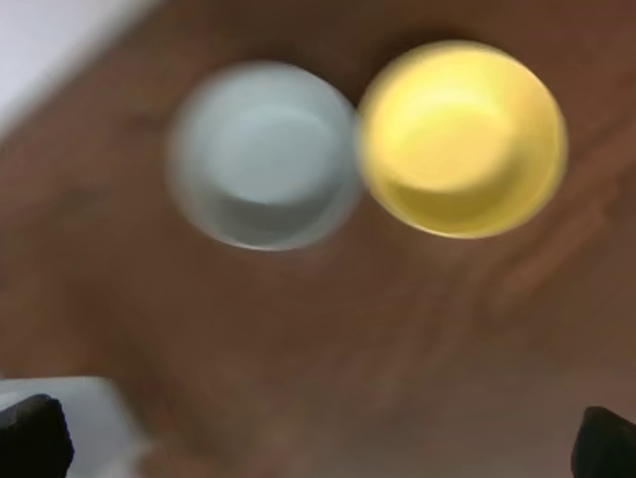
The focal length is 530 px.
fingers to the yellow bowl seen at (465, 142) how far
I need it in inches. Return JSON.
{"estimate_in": 11.5}
